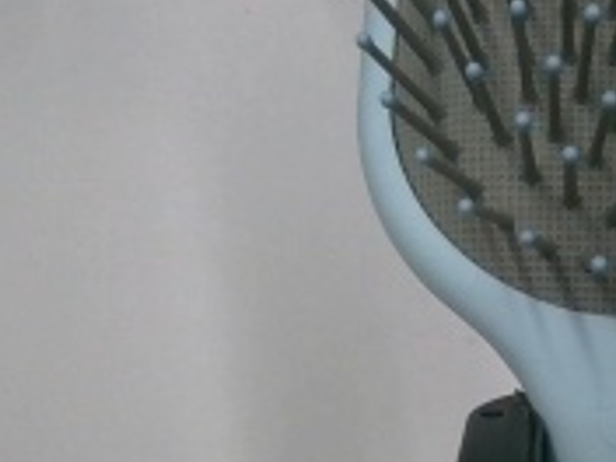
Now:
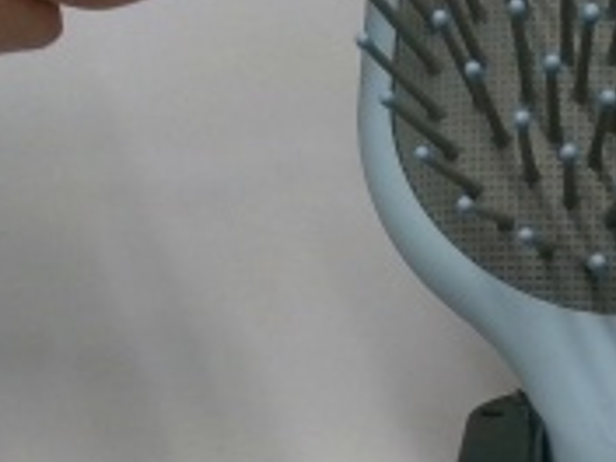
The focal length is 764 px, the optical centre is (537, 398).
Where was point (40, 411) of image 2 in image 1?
[276, 257]
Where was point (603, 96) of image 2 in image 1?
moved
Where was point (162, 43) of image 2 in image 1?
out of view
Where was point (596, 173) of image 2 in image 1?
moved
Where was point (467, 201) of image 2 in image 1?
moved
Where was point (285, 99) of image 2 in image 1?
out of view
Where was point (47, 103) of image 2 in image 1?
out of view
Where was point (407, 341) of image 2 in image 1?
out of view
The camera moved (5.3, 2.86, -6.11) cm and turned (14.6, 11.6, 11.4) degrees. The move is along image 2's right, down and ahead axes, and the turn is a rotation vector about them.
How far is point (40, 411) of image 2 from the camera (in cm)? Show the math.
Match in image 1: (276, 257)
Lens distortion: small
With the camera's turn undone = (276, 257) rotated by (-14.6, -11.6, -11.4) degrees = (85, 524)
Parallax in y = 524 − 411 = 113 px
Pixels from centre = 524 − 398 = 126 px
Depth = (focal length × move down − pixels from centre × move ahead) / parallax = (764 × 2.86 − 126 × (-6.11)) / 113 = (2185.04 − (-769.86)) / 113 = 2954.9 / 113 = 26.1 cm
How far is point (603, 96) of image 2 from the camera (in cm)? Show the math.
Match in image 1: it moved, so can't triangulate
Estimated depth ≈ 9.1 cm
